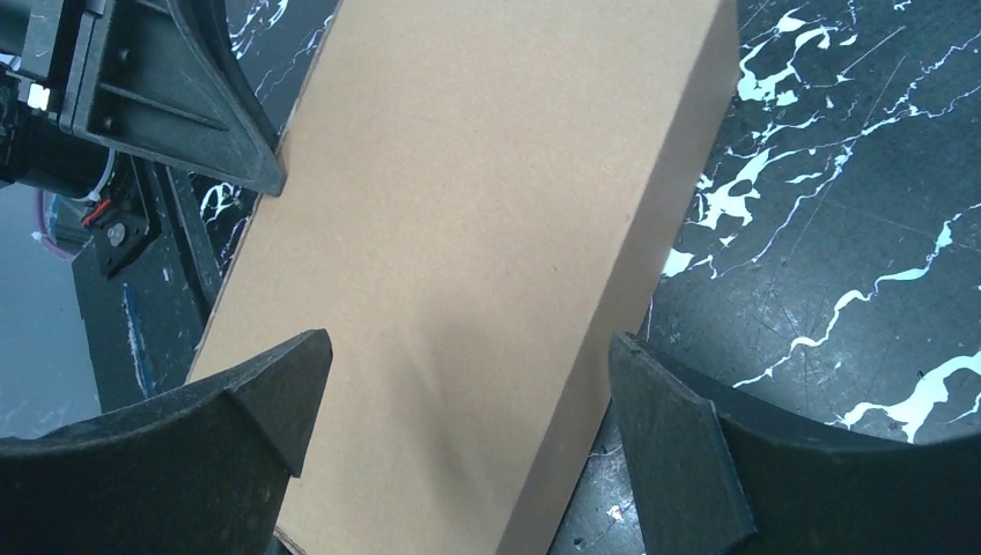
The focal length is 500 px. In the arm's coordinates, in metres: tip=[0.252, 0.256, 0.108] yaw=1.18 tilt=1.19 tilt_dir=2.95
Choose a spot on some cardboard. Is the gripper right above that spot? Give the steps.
Cardboard: pixel (502, 132)
Where the gripper would land: (504, 352)
Error right in the image: about 0.002 m
Error up in the image: about 0.083 m
Image right, in the arm's axes = (cos(yaw), sin(yaw)) = (cos(1.18), sin(1.18)) = (0.381, 0.925)
Image up, in the arm's axes = (-sin(yaw), cos(yaw)) = (-0.925, 0.381)
Move = error right * image right + error up * image up = 0.002 * (0.381, 0.925) + 0.083 * (-0.925, 0.381) = (-0.076, 0.033) m
Target = tip + move = (0.252, 0.256) + (-0.076, 0.033) = (0.176, 0.289) m
Distance to move = sqrt((-0.076)^2 + 0.033^2) = 0.083 m
Lined up (within 0.02 m)? 0.083 >= 0.02, so no
